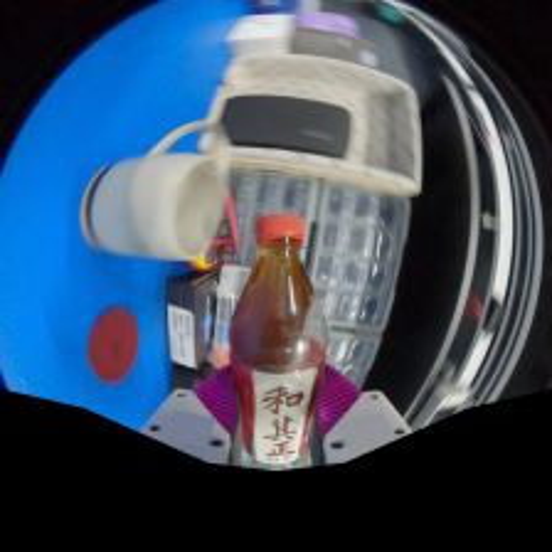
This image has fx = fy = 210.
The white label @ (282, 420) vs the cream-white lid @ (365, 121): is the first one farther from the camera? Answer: no
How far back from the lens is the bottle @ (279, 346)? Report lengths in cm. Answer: Around 9.6 cm.
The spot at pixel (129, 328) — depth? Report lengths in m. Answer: 0.198 m from the camera.
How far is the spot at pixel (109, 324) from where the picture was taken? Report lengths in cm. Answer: I'd say 16.3 cm.
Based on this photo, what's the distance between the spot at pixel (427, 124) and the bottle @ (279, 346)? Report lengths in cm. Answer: My estimate is 57.7 cm.
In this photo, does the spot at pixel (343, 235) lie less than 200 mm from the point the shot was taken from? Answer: no
